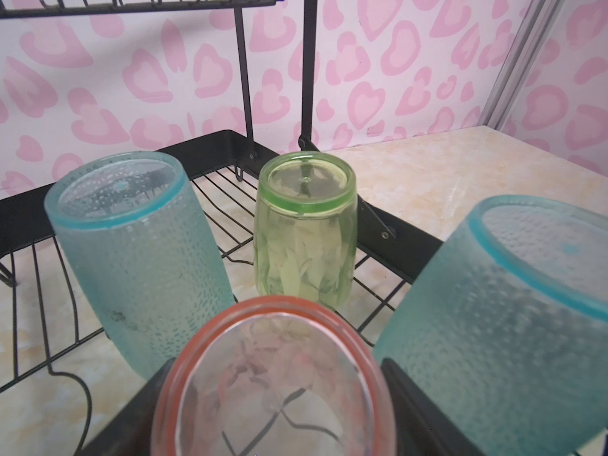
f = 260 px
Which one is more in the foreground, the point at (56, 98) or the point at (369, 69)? the point at (56, 98)
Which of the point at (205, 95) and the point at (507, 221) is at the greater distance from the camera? the point at (205, 95)
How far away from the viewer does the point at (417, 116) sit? 526 millimeters
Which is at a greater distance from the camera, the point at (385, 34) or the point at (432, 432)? the point at (385, 34)
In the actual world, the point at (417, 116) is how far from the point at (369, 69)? 148 millimeters
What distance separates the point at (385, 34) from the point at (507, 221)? 430 millimeters
